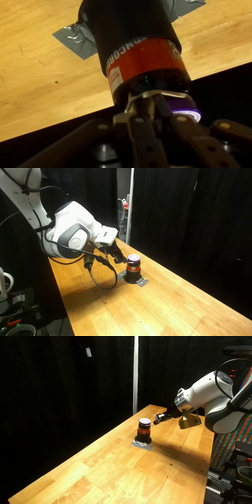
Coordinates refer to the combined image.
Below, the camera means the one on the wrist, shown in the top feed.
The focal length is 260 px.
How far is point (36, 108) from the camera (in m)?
0.456
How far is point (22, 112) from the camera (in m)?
0.459
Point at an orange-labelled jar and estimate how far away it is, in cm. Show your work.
Position in the image: (147, 54)
Edge pixels: (108, 79), (182, 60)
Size in the image = √((182 − 108)² + (79 − 60)²) = 76 px
Physical size ≈ 6.6 cm
Depth = focal length × physical size ÷ size in the image = 260 × 6.6 ÷ 76 = 22.6 cm
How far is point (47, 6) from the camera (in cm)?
26.3
